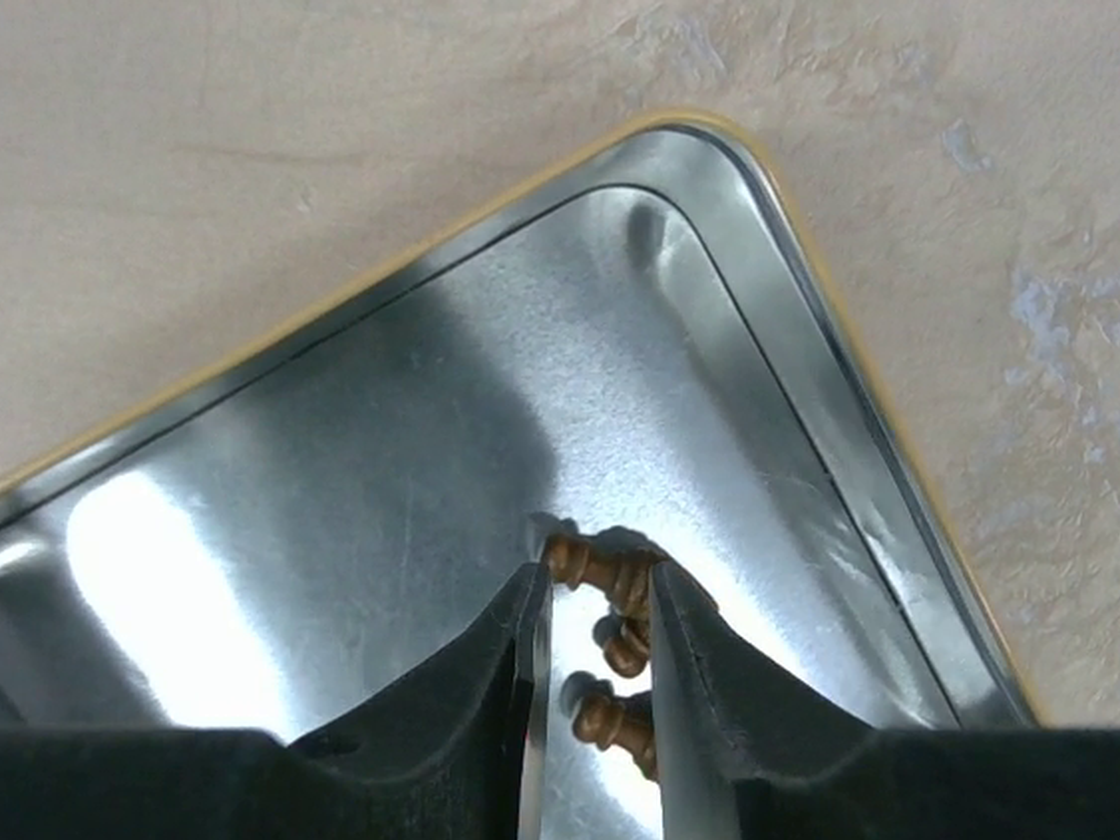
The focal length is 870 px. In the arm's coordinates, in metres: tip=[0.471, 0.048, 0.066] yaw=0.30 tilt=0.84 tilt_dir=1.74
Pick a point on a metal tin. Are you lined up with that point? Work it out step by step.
Metal tin: at (589, 369)
Spot straight below the gripper: (573, 548)
Error right in the image: about 0.004 m
Error up in the image: about 0.040 m
Image right, in the arm's axes = (cos(yaw), sin(yaw)) = (cos(0.30), sin(0.30)) = (0.955, 0.296)
Image up, in the arm's axes = (-sin(yaw), cos(yaw)) = (-0.296, 0.955)
Move = error right * image right + error up * image up = 0.004 * (0.955, 0.296) + 0.040 * (-0.296, 0.955) = (-0.008, 0.039) m
Target = tip + move = (0.471, 0.048) + (-0.008, 0.039) = (0.463, 0.087) m
Distance to move = sqrt((-0.008)^2 + 0.039^2) = 0.040 m
Lined up (within 0.02 m)? 0.040 >= 0.02, so no
